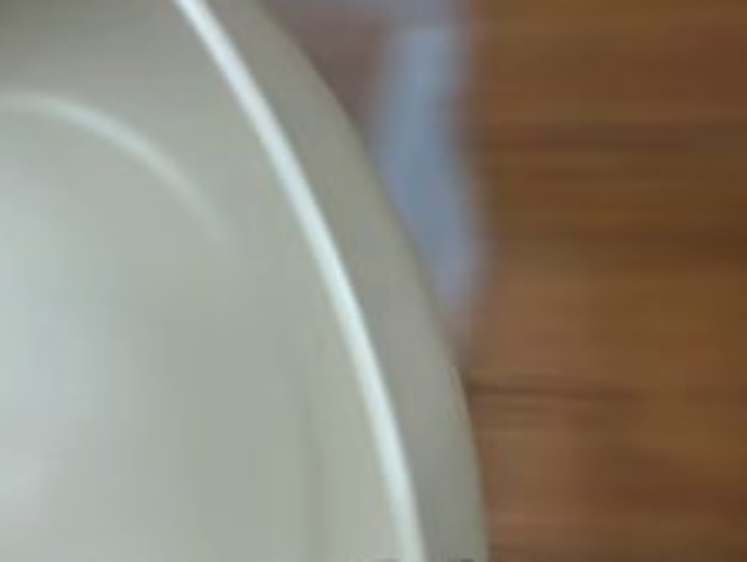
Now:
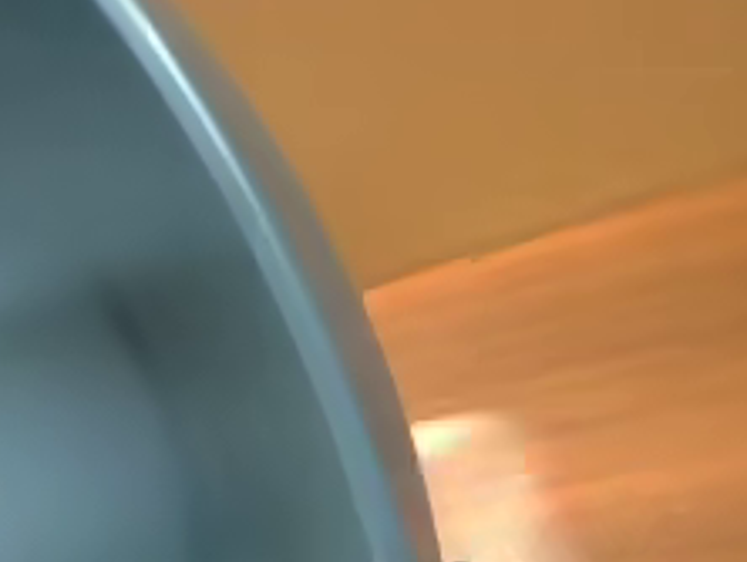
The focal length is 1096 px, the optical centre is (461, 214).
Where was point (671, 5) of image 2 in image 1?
out of view
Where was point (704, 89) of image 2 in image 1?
out of view
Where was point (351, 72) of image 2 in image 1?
out of view
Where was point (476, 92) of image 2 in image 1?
out of view
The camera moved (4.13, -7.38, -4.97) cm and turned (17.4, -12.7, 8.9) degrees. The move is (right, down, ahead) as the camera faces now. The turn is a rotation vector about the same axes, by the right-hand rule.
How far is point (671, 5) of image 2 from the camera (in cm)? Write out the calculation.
In image 1: out of view, so can't triangulate
Depth by eye ≈ 51.8 cm
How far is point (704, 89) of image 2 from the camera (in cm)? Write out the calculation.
In image 1: out of view, so can't triangulate
Depth by eye ≈ 55.3 cm
